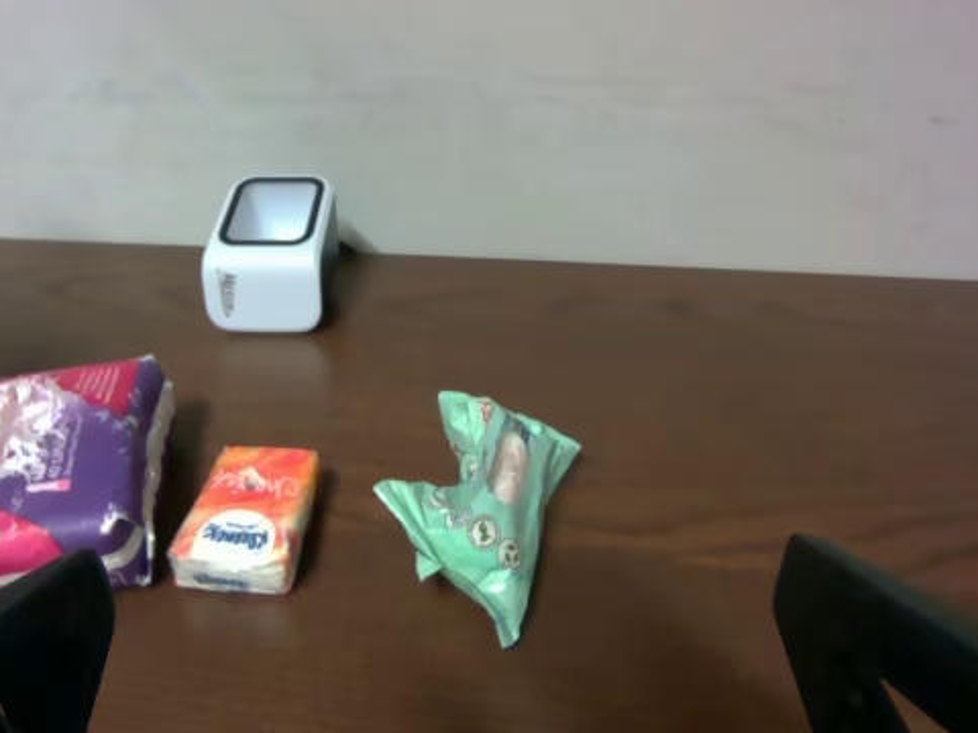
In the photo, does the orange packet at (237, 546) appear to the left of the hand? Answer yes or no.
yes
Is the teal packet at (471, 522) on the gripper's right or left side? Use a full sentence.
Relative to the end effector, the teal packet at (471, 522) falls on the right.
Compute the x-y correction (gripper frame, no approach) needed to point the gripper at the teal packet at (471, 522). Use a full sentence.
To center the teal packet at (471, 522) on the tool axis, the gripper moves 1.6 centimetres right and 10.4 centimetres down.
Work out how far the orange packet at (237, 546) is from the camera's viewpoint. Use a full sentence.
The orange packet at (237, 546) has a depth from the camera of 28.2 centimetres.
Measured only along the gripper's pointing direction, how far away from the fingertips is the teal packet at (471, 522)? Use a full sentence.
Along the gripper's pointing direction, the teal packet at (471, 522) lies ahead of the fingertips by 15.3 centimetres.
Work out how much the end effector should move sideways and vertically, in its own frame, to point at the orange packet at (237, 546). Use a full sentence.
To line the gripper up with the orange packet at (237, 546) in its own frame, it should move 8.4 centimetres left and 11.7 centimetres down.
